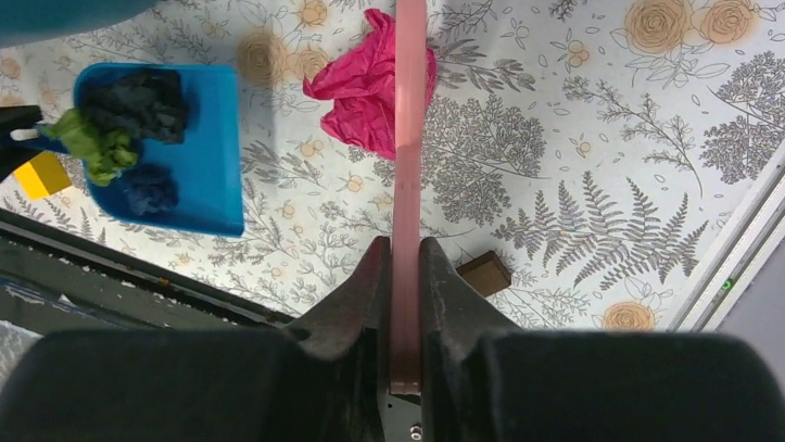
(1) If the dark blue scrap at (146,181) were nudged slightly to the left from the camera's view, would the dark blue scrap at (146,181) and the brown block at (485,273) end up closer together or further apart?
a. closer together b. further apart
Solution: b
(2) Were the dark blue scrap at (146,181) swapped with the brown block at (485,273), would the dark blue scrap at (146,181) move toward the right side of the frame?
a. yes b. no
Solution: a
